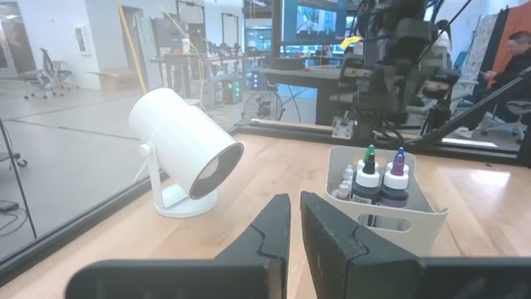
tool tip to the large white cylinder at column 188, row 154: 28.3 centimeters
